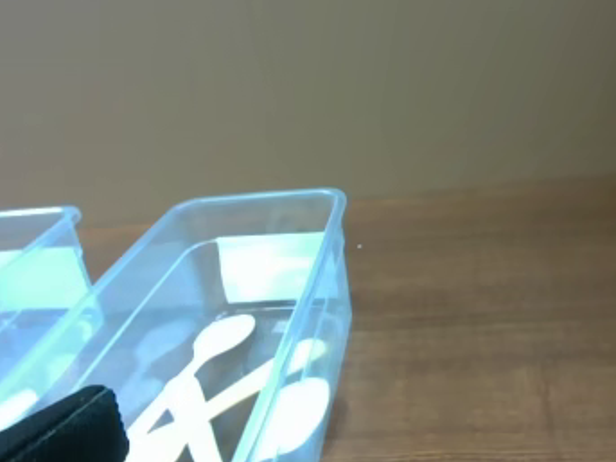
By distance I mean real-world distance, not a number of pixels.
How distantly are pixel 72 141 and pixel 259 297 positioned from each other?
0.317 m

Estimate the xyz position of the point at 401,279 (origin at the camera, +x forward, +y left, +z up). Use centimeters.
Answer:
(48.1, -7.9, -4.0)

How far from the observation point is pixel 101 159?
0.662 metres

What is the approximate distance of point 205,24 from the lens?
57.1 centimetres

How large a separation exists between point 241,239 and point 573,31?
1.198 feet

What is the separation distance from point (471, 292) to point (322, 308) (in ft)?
0.483

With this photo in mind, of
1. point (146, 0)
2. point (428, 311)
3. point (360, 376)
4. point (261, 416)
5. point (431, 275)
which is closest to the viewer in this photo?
point (261, 416)

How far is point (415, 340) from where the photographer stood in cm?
40.6

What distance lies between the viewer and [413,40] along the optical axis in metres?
0.546

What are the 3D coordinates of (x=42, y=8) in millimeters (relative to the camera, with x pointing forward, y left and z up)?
(589, 249, 213)

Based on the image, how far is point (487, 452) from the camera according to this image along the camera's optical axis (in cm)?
31.2

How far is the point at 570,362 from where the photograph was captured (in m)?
0.355

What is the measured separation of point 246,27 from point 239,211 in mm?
219

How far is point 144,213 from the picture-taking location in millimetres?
687

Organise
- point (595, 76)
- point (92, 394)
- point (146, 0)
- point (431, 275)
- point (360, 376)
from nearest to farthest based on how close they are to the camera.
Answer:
point (92, 394) → point (360, 376) → point (431, 275) → point (595, 76) → point (146, 0)

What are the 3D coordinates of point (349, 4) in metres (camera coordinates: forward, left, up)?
(0.539, -0.040, 0.213)

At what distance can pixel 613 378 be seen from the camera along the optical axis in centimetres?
33.5

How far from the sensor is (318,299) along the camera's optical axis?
0.344 m

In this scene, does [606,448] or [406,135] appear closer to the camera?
[606,448]

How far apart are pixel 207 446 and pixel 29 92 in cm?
44.9

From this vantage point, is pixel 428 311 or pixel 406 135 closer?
pixel 428 311

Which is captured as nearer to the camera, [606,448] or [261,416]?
[261,416]

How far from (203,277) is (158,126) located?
23.5 cm
